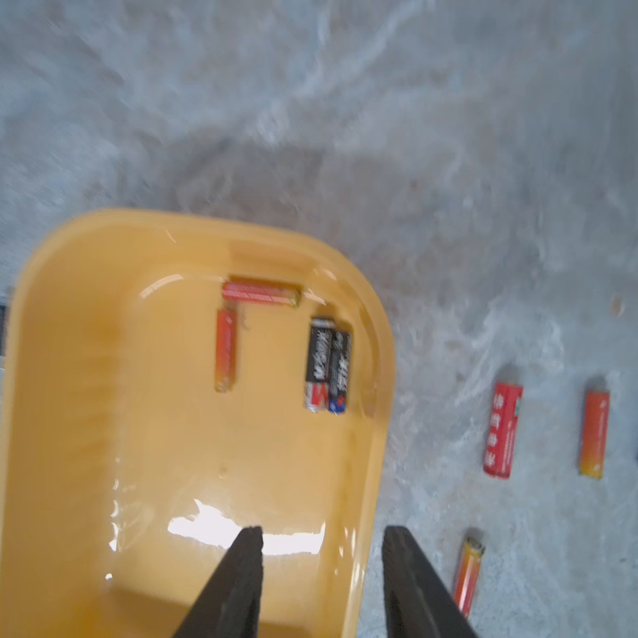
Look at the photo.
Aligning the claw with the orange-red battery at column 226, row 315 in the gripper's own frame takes six centimetres left and one centimetre up.
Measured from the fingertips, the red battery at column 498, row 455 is thirteen centimetres away.
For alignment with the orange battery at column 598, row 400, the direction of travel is right.
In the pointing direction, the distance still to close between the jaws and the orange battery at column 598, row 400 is nine centimetres.
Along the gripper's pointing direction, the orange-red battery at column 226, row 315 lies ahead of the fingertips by twelve centimetres.
